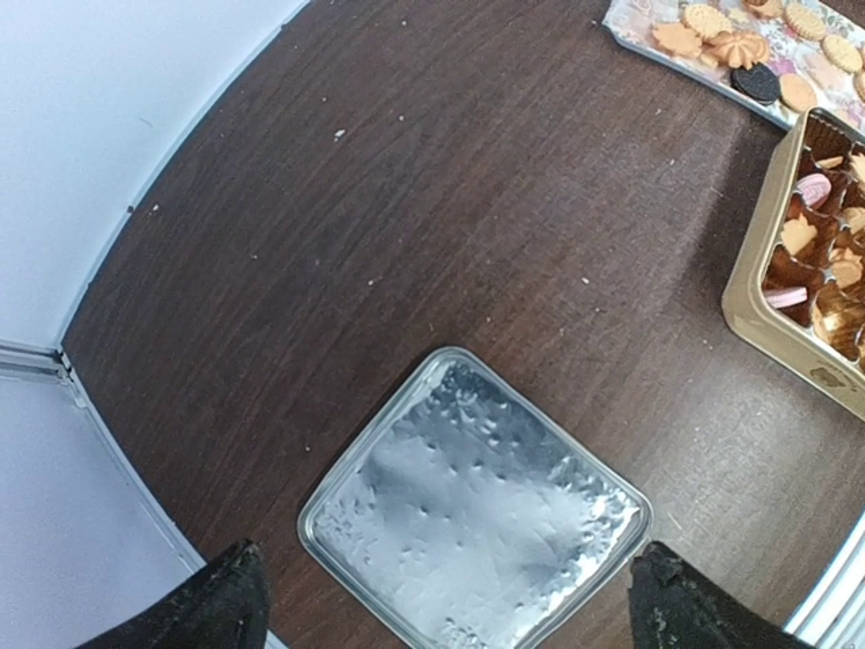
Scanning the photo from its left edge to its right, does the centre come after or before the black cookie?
Before
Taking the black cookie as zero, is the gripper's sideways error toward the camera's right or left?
Left
